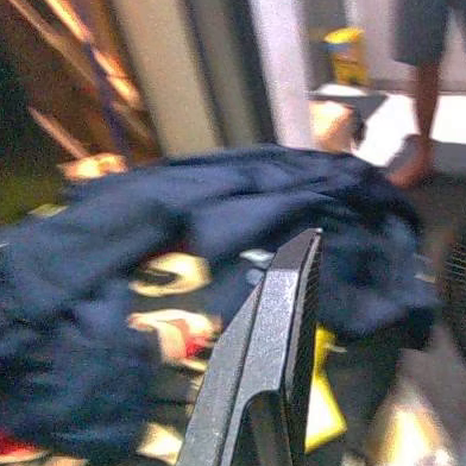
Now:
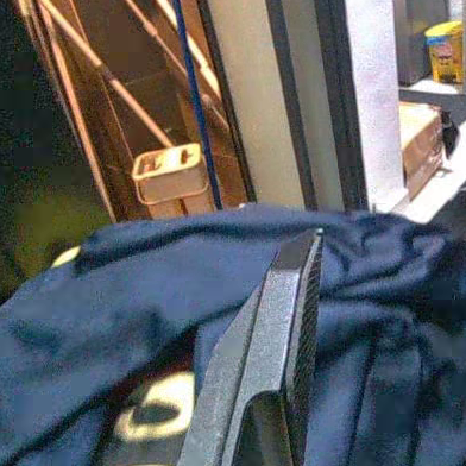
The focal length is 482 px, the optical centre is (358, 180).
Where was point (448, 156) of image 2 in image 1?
[357, 148]
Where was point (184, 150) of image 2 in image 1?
[101, 160]
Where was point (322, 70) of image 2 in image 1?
[237, 71]
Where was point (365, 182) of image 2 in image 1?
hidden
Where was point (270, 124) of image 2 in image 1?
[190, 125]
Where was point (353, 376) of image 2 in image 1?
hidden
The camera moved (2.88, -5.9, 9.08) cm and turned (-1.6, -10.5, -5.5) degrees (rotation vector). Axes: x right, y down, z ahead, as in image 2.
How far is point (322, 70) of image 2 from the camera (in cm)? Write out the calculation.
Match in image 1: (237, 71)
Lens distortion: small
With the camera's turn undone = (237, 71) rotated by (1.6, 10.5, 5.5) degrees = (338, 53)
Disparity in y = 53 − 70 = -17 px
Pixels from centre = 53 − 180 = -127 px
Depth = (focal length × move down − pixels from centre × move ahead) / disparity = (482 × (-5.9) − (-127) × 9.08) / (-17) = (-2843.8 − (-1153.16)) / (-17) = -1690.64 / (-17) = 99.4 cm
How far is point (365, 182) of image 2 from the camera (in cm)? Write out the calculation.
Match in image 1: hidden, so can't triangulate
Depth ≈ 112.1 cm
